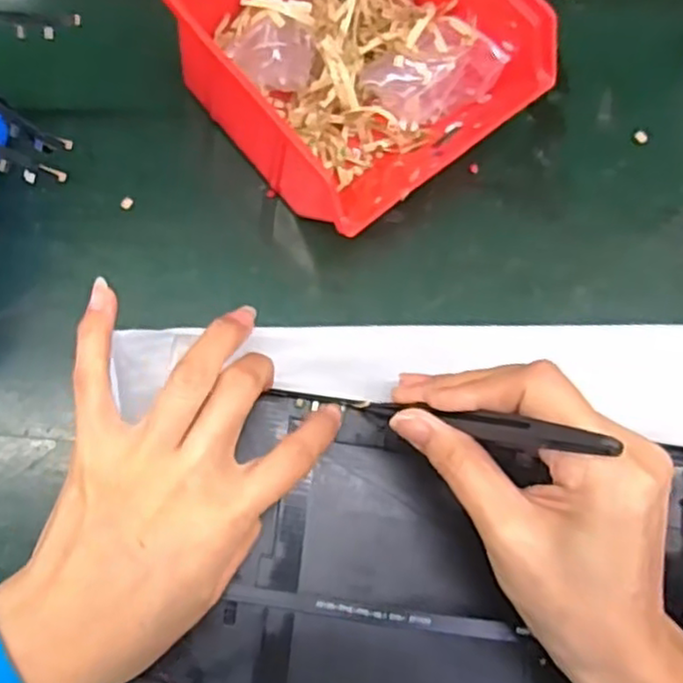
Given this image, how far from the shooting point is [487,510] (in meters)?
0.261

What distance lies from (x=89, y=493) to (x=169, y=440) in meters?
0.036

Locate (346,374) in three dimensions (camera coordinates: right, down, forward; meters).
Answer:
(0.000, 0.016, 0.322)

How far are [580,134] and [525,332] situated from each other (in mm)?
108

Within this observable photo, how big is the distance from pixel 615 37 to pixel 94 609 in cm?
36.8

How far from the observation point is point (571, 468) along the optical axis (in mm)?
245

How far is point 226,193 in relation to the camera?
0.342 meters

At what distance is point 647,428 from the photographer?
13.26 inches

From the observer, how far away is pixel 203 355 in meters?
0.255

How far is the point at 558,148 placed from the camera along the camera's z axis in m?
0.371

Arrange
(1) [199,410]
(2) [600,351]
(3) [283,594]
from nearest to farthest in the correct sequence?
1. (1) [199,410]
2. (3) [283,594]
3. (2) [600,351]

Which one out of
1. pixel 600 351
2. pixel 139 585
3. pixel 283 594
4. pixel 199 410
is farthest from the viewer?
pixel 600 351

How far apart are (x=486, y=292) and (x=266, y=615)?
0.594 ft

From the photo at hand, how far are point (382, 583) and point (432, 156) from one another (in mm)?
188

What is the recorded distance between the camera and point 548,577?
0.823 feet

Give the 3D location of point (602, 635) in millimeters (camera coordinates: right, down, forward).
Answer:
(86, 101, 249)

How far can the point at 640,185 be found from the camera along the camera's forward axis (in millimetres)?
374

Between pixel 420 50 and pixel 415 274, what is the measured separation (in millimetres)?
100

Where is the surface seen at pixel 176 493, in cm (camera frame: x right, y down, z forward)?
(-6.2, 5.6, 24.2)

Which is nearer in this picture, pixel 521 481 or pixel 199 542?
pixel 199 542

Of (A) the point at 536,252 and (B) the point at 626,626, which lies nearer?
(B) the point at 626,626

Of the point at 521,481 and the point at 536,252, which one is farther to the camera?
the point at 536,252

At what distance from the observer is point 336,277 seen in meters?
0.339
